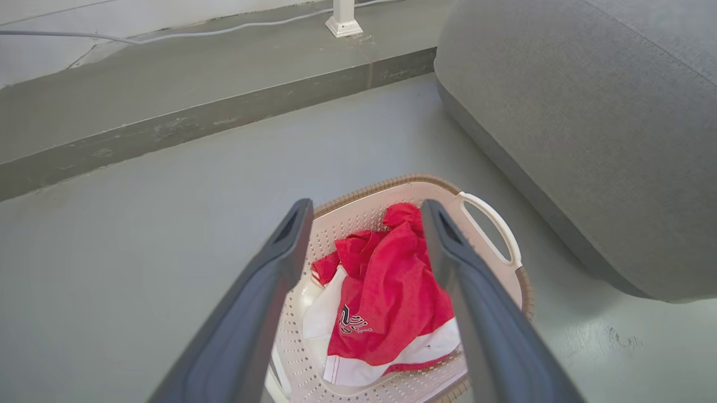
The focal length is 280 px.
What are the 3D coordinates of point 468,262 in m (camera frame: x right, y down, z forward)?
(0.030, 0.019, 0.074)

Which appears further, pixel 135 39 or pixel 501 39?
pixel 135 39

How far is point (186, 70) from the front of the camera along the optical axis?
21.99 inches

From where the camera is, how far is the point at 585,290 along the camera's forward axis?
1.470 feet

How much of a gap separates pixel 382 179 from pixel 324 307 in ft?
0.839

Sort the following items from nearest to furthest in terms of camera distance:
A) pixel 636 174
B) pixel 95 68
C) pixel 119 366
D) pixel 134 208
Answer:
pixel 636 174 → pixel 119 366 → pixel 134 208 → pixel 95 68

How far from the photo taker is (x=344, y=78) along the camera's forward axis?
0.606m

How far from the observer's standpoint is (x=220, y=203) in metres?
0.488

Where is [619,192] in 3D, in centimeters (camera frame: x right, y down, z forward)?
(31.0, -0.1, 31.4)

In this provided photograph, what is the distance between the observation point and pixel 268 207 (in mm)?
489

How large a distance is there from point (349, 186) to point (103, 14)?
2.338ft

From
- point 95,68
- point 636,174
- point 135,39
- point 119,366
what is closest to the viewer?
point 636,174

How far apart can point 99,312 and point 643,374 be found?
2.705ft

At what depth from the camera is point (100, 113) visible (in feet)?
1.583

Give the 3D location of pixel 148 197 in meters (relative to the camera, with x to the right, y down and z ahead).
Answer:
(-0.381, 0.009, 0.484)

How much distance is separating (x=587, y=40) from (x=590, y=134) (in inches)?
4.25

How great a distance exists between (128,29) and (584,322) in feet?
3.710

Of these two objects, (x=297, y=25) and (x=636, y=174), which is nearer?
(x=636, y=174)

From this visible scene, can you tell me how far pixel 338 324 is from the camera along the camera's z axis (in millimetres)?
382

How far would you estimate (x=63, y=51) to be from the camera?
548mm

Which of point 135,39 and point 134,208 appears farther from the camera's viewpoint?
point 135,39

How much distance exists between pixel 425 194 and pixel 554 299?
0.290 m

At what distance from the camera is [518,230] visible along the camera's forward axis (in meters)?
0.497
